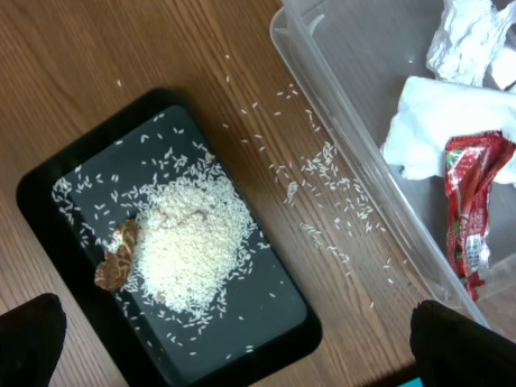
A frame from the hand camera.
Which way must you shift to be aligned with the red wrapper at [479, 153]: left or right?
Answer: Right.
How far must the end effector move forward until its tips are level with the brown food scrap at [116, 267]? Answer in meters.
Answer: Roughly 0.207 meters.
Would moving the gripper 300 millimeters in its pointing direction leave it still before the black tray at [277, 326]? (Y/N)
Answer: N.
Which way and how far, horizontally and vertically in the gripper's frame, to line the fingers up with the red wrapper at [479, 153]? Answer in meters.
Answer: 0.195 meters right; 0.033 meters down.
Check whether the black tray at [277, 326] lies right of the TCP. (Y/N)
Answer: Y.
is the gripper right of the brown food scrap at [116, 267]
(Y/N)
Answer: Y.
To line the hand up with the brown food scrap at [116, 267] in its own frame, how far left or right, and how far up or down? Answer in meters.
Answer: 0.119 meters left; 0.150 meters down.
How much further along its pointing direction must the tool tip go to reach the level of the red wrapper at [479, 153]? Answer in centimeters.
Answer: Roughly 20.7 centimeters.
